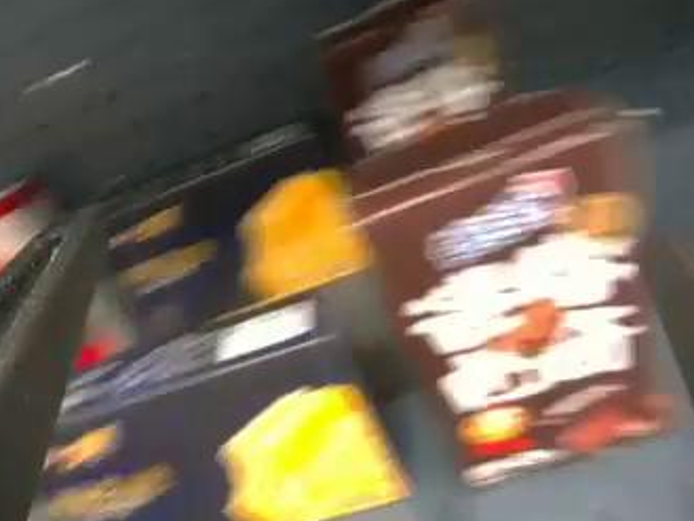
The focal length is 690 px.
Operator: How far are the brown cookie box seen at <530, 300> and the point at <296, 414> from each other? Give it in inches.
Robot: Roughly 3.9 in
Operator: closest to cam between the point at <150, 264> and the brown cookie box seen at <530, 300>?
Robot: The brown cookie box seen at <530, 300>
Operator: The point at <414, 224> — depth? Give it in inches.
Robot: Roughly 8.5 in
Operator: What depth would a depth sensor at the camera report for the point at <296, 414>? Give it in inches.
Robot: Roughly 10.7 in
Operator: depth check: the point at <309, 456> beyond the point at <549, 167>? Yes or no?
Robot: Yes
Operator: Where along the depth axis is the point at <49, 152>, counting from the camera? Give it in inches.
Robot: Roughly 17.1 in
Operator: how far away is the point at <414, 224> from the point at <49, 152>
Give it in inches.
Robot: Roughly 12.1 in
Operator: From this vantage point, how far off is the point at <131, 473>? Give it in inches.
Robot: Roughly 11.4 in
